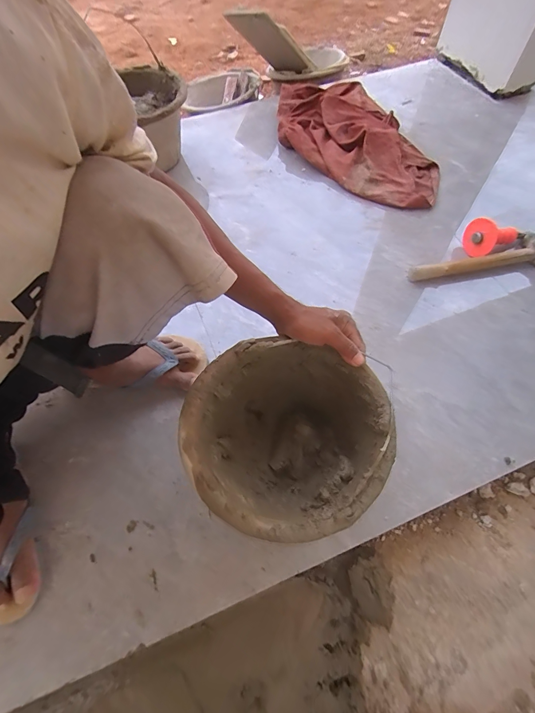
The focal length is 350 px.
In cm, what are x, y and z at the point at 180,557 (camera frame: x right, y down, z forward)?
(-12.6, 29.3, 51.6)

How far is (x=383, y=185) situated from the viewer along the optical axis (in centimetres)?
89.4

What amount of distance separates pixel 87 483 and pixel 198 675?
1.016ft

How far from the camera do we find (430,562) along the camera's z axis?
545mm

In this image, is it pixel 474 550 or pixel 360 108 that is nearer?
pixel 474 550

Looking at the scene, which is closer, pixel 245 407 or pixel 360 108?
pixel 245 407

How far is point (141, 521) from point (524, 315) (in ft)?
2.60

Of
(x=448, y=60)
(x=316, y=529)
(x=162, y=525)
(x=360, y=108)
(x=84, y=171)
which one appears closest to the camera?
(x=84, y=171)

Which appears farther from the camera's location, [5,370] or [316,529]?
[316,529]

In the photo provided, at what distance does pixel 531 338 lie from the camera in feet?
2.23

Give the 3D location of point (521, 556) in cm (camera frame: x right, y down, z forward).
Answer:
(39.1, 30.8, 54.5)

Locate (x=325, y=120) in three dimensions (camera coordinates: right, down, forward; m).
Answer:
(0.163, -0.663, 0.995)

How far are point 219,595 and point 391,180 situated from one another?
0.96m

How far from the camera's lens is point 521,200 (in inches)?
34.12

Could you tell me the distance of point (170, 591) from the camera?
49.5 cm

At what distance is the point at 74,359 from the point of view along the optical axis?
1.114ft

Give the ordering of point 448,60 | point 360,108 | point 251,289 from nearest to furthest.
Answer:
point 251,289, point 360,108, point 448,60

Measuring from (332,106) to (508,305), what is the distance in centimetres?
73.0

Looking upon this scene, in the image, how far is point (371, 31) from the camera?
6.158 ft

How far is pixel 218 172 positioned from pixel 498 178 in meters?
0.73

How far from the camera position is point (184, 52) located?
1.87 meters

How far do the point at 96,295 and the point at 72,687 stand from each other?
523 mm

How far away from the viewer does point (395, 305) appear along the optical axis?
72.0 centimetres
